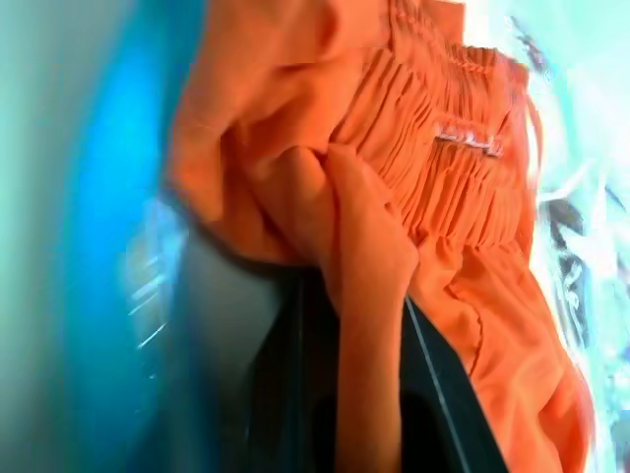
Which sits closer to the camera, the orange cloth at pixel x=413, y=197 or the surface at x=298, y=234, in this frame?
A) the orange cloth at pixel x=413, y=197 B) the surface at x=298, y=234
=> B)
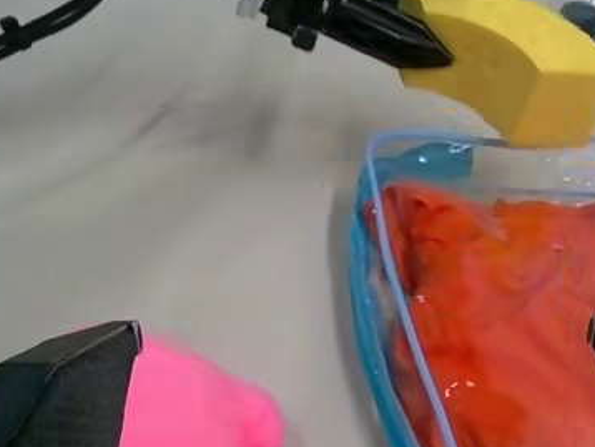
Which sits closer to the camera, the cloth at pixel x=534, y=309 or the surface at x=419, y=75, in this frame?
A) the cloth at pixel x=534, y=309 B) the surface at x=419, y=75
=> A)
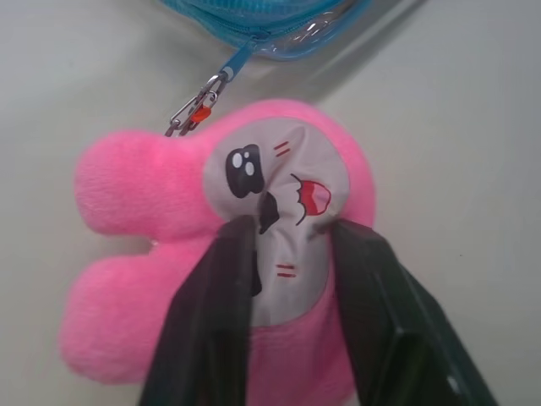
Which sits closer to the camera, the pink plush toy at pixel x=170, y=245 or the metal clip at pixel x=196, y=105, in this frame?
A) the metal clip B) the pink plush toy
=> B)
